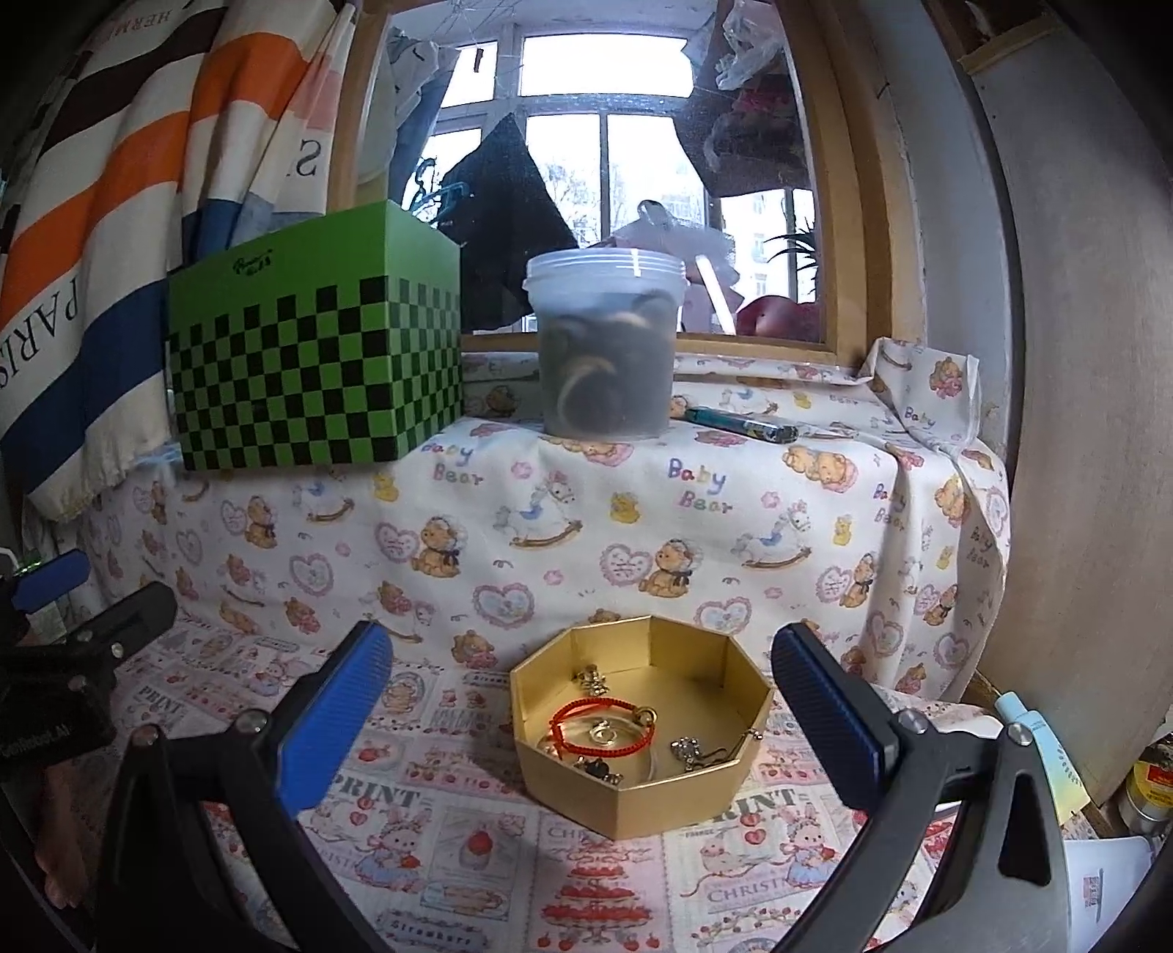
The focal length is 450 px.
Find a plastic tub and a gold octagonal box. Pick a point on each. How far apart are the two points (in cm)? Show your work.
Plastic tub: at (605, 306), depth ≈ 22.0 cm
Gold octagonal box: at (706, 693), depth ≈ 23.6 cm
Offset in the image plane ≈ 22.2 cm
Depth offset = 23.6 − 22.0 = 1.6 cm
Straight-line distance = √(offset in the image plane² + depth offset²) = √(22.2² + 1.6²) = 22.3 cm
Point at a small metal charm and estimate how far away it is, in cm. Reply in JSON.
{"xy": [592, 683], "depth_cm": 24.4}
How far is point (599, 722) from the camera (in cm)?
21.9
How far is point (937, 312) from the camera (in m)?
0.281
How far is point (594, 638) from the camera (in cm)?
25.2
